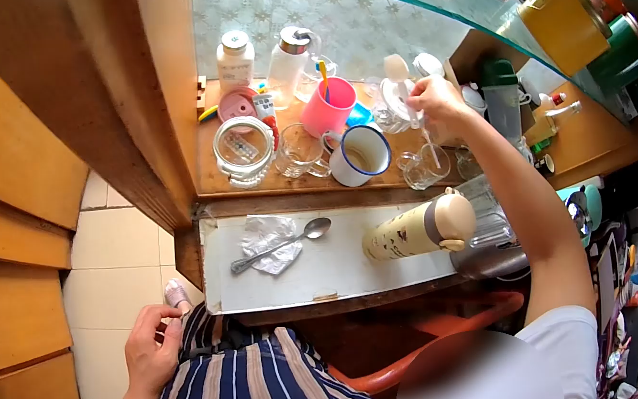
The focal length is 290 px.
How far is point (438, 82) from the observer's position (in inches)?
15.55

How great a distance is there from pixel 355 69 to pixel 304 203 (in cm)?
30.3

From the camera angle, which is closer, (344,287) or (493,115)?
(344,287)

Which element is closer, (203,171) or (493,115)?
(203,171)

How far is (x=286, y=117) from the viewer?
20.20 inches

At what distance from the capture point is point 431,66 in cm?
49.8

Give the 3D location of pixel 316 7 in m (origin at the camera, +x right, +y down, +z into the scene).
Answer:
(0.005, -0.294, 0.380)

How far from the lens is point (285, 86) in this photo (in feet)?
1.534

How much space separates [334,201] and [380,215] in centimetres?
9.0

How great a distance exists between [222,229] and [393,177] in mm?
320

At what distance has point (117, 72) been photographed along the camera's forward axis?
11.1 cm

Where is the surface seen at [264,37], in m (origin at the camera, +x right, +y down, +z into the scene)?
(-0.084, -0.270, 0.427)

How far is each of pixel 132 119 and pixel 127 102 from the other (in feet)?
0.050

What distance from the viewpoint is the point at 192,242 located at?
17.06 inches

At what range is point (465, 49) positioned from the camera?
460 millimetres

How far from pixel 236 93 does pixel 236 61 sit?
0.071 metres

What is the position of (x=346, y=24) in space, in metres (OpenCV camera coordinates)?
(0.053, -0.289, 0.424)

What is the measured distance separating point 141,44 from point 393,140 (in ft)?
1.678

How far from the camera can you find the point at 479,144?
0.324m

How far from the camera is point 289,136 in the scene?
0.497 meters
